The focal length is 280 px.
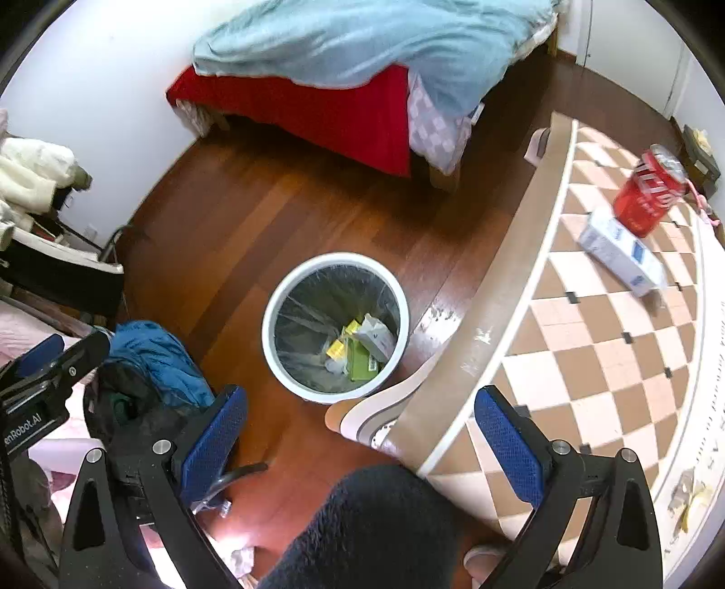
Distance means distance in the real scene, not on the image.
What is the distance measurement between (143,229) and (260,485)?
1.370 metres

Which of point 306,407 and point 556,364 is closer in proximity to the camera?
point 556,364

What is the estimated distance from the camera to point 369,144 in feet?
2.168

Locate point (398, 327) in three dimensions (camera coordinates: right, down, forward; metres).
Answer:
(0.058, 0.032, 0.438)

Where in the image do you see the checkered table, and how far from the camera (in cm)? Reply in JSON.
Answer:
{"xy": [589, 362], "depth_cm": 18.4}

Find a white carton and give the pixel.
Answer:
(618, 253)

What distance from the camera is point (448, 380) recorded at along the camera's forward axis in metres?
0.213

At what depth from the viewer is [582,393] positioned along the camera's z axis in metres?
0.178

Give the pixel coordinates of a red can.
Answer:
(650, 194)

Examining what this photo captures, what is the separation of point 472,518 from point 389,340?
1.180 feet

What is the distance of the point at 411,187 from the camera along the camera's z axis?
2.627 ft

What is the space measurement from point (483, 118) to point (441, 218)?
22.86 inches

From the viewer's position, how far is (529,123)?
31.87 inches

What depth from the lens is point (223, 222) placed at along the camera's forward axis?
0.952 meters

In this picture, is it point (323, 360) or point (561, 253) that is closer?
point (561, 253)

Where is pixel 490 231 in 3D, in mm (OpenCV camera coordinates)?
(358, -209, 697)

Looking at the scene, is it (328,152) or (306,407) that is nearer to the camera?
(306,407)

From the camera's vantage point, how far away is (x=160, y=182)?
1.177 meters

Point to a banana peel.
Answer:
(696, 500)

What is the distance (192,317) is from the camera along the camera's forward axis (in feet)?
2.742

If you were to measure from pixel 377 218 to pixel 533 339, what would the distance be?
65.8cm
